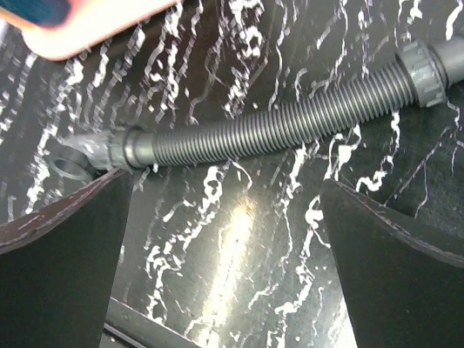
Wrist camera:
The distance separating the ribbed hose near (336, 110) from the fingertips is 244 millimetres.
